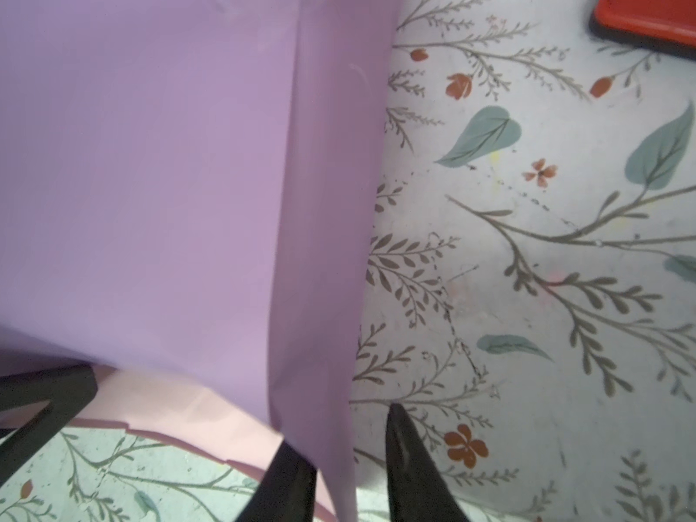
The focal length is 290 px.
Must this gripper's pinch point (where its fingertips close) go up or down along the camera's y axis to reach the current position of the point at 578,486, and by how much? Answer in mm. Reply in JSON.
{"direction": "down", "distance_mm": 23}

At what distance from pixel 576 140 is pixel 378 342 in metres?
0.108

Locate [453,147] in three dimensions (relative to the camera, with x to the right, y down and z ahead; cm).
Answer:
(4.6, -4.6, 12.5)

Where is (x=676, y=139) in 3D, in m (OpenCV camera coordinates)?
(0.118, -0.041, 0.103)

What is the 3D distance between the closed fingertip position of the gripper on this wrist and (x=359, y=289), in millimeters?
49

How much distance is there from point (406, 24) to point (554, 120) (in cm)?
8.0

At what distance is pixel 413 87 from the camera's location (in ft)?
0.437

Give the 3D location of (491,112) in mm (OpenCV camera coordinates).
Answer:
(61, -59, 122)

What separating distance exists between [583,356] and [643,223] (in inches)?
1.94

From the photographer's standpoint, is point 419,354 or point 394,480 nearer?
point 394,480

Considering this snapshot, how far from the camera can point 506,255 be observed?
4.50 inches

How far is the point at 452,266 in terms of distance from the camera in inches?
4.72

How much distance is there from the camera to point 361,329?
0.420 ft

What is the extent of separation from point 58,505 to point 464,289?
0.796 feet

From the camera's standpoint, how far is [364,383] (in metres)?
0.125

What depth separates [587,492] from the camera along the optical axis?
0.326 feet

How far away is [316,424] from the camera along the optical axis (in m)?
0.110

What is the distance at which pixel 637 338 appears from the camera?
0.328ft

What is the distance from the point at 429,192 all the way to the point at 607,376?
0.293 feet

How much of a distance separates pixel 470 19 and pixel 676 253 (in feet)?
0.391

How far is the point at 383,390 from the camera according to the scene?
0.401 ft

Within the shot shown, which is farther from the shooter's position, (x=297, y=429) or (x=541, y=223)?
(x=541, y=223)

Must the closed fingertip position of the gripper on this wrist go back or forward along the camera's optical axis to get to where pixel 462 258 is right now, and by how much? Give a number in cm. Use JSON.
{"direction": "forward", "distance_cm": 2.3}

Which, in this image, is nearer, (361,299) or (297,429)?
(297,429)

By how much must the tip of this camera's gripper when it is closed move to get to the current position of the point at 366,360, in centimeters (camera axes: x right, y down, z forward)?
(0.6, -0.9, 3.0)
